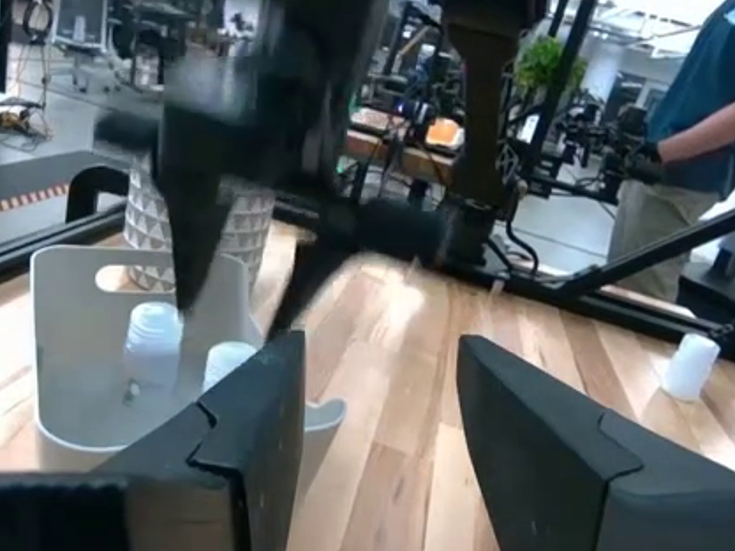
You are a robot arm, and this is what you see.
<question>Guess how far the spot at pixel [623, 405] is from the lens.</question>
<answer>55.1 centimeters</answer>
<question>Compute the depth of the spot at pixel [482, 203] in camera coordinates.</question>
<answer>73.5 centimeters</answer>
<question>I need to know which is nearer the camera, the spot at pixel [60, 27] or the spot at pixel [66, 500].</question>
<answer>The spot at pixel [66, 500]</answer>
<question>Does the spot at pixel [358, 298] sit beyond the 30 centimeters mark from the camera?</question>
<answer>Yes</answer>
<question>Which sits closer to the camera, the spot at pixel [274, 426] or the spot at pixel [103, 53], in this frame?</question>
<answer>The spot at pixel [274, 426]</answer>
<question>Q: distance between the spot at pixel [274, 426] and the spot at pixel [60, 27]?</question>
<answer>478.7 centimeters</answer>
